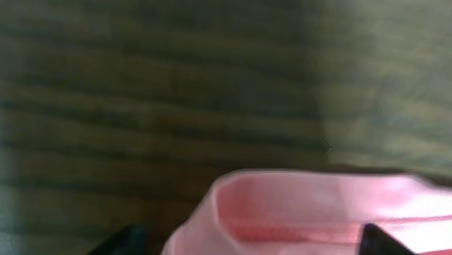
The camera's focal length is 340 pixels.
Prompt: relative position of the pink cloth located at 279,221 wrt fingertips in gripper coords
In m, please.
Response: 0.011 m to the right, 0.000 m up, 0.008 m forward.

